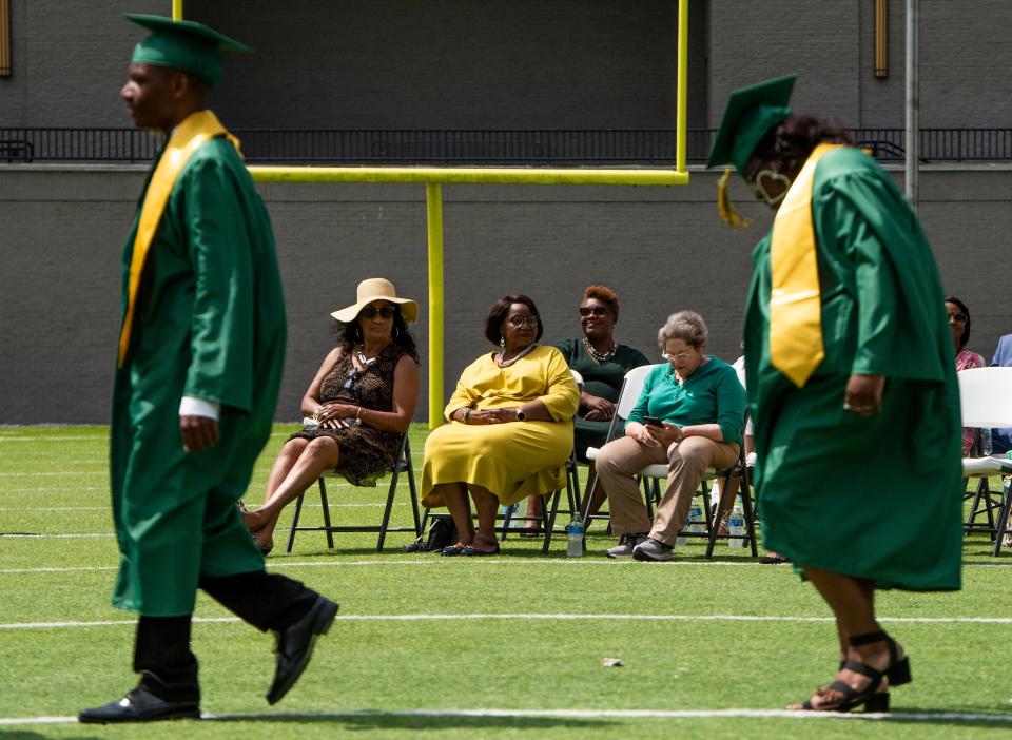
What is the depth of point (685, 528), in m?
21.344
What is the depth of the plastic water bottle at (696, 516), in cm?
2223.4
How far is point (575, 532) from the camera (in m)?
18.828
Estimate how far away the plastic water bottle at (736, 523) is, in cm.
2068.7
